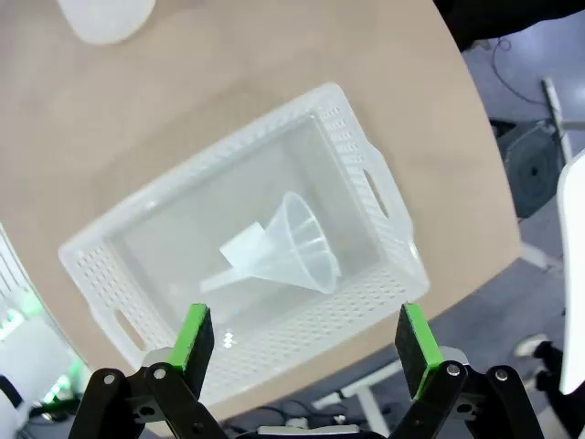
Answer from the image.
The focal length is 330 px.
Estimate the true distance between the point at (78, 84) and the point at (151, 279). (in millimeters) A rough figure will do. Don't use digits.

Two hundred thirty-six millimetres

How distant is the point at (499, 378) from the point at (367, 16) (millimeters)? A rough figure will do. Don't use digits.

Three hundred sixty-one millimetres

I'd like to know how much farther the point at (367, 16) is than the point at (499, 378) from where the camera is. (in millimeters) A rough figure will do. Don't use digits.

Two hundred twenty-eight millimetres

